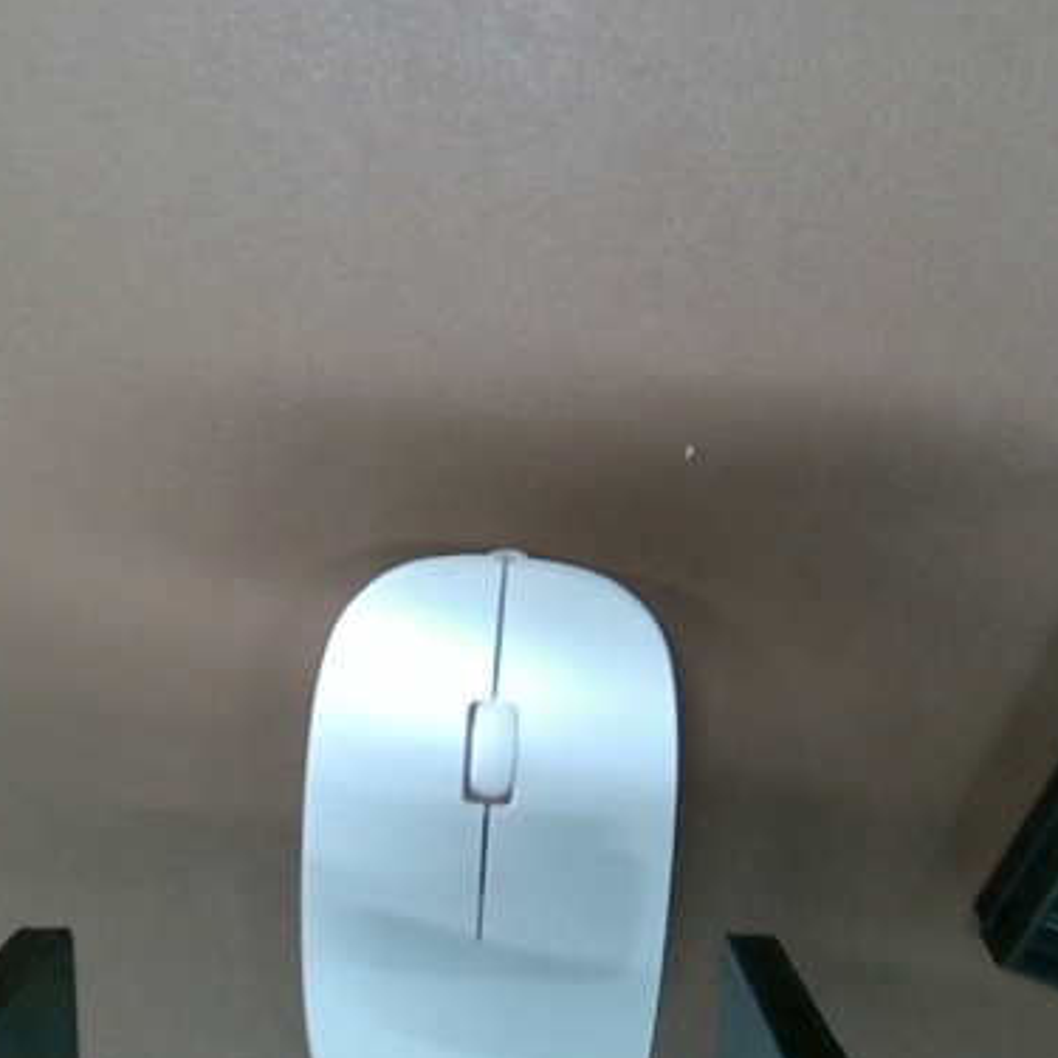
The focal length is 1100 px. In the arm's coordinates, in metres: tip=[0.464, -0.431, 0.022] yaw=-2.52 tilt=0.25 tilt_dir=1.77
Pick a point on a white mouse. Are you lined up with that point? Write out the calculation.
White mouse: at (495, 723)
Where the gripper would land: (415, 896)
Error right in the image ~ 0.014 m
Error up in the image ~ 0.031 m
Image right, in the arm's axes = (cos(yaw), sin(yaw)) = (cos(-2.52), sin(-2.52)) = (-0.813, -0.582)
Image up, in the arm's axes = (-sin(yaw), cos(yaw)) = (0.582, -0.813)
Move = error right * image right + error up * image up = 0.014 * (-0.813, -0.582) + 0.031 * (0.582, -0.813) = (0.007, -0.033) m
Target = tip + move = (0.464, -0.431) + (0.007, -0.033) = (0.471, -0.464) m
Distance to move = sqrt(0.007**2 + (-0.033)**2) = 0.034 m
Lined up (within 0.02 m)? 0.034 >= 0.02, so no
